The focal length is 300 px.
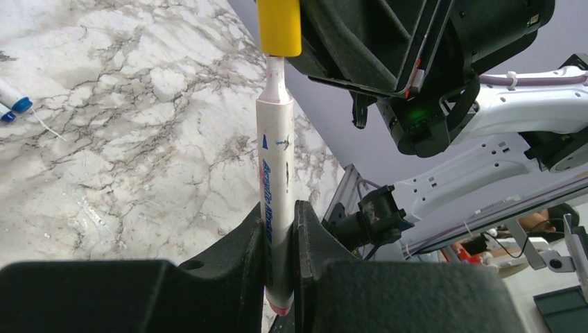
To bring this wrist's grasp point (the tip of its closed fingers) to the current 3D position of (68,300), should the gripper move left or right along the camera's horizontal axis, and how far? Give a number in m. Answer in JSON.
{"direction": "left", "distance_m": 0.017}

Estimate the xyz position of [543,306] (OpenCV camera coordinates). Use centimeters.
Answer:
(182.4, 101.1, 220.0)

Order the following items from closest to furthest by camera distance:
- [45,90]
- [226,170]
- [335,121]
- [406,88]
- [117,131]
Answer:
[406,88] < [45,90] < [117,131] < [226,170] < [335,121]

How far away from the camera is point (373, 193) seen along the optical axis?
20.63 inches

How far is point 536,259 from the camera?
2.509ft

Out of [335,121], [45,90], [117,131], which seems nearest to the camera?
[45,90]

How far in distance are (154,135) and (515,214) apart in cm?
79.0

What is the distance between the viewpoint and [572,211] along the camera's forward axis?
62.5cm

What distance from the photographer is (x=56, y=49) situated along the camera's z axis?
0.311 meters

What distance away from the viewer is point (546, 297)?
2217mm

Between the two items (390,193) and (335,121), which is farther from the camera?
(335,121)

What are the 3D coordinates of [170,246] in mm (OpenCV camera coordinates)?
(-129, 78, 305)

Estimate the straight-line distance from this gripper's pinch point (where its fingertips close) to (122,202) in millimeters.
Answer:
212

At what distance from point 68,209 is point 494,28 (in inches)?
13.81

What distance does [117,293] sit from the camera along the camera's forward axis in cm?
3.2

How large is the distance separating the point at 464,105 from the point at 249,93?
1.404 feet

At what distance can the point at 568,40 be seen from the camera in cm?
60.7

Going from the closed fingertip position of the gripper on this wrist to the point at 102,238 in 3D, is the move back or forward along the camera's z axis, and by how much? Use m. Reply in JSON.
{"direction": "forward", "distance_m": 0.109}

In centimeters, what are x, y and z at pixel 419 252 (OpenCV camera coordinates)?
(34.5, 23.1, 83.8)

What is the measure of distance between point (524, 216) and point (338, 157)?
47.1 centimetres

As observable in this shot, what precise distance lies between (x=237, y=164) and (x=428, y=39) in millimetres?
352

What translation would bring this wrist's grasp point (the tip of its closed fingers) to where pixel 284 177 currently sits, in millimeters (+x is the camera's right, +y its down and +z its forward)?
(3, -16, -48)

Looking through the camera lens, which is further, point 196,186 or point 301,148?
point 301,148

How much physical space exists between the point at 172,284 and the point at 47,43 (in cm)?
38.9

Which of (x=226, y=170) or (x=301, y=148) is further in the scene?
(x=301, y=148)

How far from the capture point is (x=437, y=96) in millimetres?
250

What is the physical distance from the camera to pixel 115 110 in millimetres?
332
